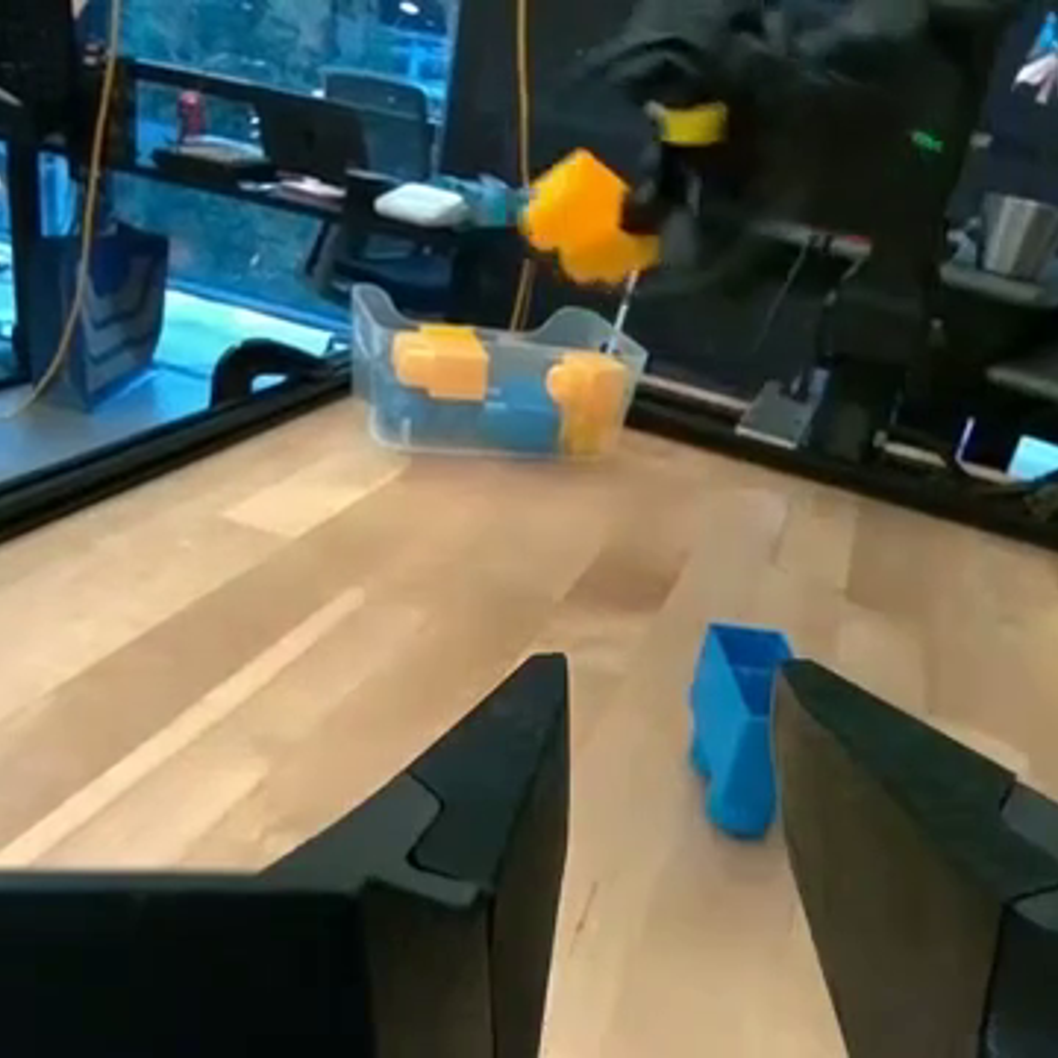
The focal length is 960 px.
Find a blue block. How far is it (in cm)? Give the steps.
Position in the image: (745, 650)
Opposite edges: (723, 829), (747, 627)
Size in the image = √((747 - 723)² + (829 - 627)²) = 203 px
True size ≈ 8.0 cm
Depth = focal length · true size / size in the image = 960 · 8.0 / 203 = 37.8 cm
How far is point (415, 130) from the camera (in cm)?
285.9
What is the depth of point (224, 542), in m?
0.49
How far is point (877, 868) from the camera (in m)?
0.08
